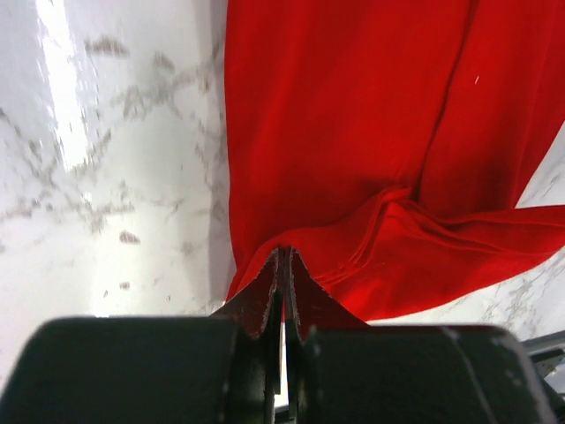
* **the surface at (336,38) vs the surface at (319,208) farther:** the surface at (319,208)
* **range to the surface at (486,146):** 21.0 centimetres
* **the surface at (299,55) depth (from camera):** 15.6 centimetres
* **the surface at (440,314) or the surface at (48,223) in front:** the surface at (48,223)
